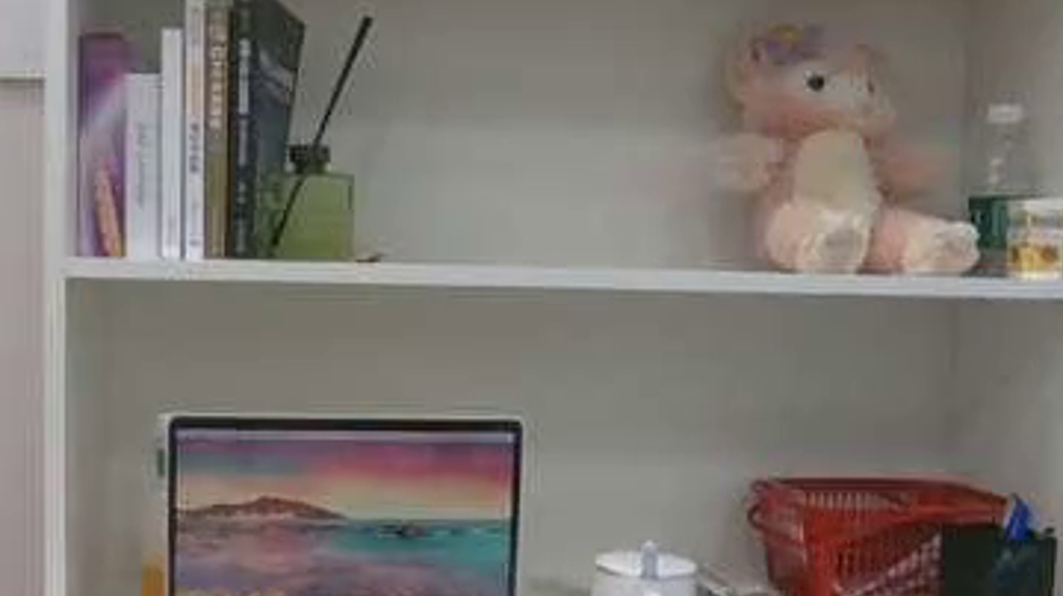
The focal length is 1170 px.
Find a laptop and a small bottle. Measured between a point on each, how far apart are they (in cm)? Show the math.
Laptop: pixel (341, 550), depth ~ 98.6 cm
Small bottle: pixel (314, 234), depth ~ 113.4 cm
Gap across the image ~ 28.6 cm
Depth gap = 113.4 - 98.6 = 14.8 cm
Total distance = sqrt(gap across the image**2 + depth gap**2) = sqrt(28.6**2 + 14.8**2) = 32.2 cm
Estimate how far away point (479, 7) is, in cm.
125.6
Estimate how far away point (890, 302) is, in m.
1.324
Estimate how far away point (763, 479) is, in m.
1.319
